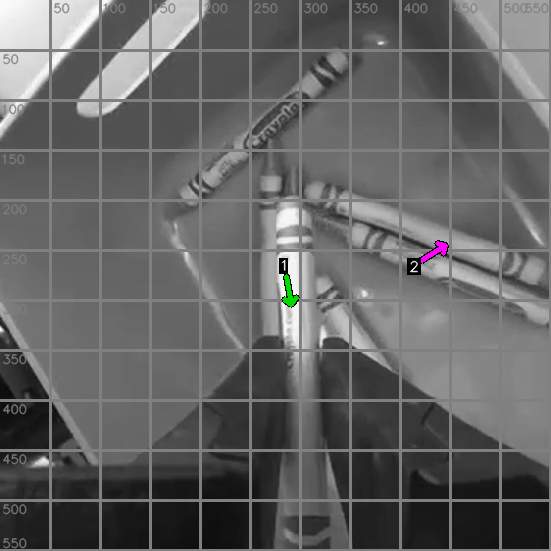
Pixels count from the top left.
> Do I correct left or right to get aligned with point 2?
Right, I think.
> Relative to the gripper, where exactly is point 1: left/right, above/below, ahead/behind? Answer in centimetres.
Roughly 0.3 centimeters to the left, 1.4 centimeters up and 0.2 centimeters back.
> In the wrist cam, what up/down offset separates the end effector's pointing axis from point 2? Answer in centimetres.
Go 0.6 centimeters up.
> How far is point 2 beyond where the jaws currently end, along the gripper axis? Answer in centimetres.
6.2 centimeters in the pointing direction.
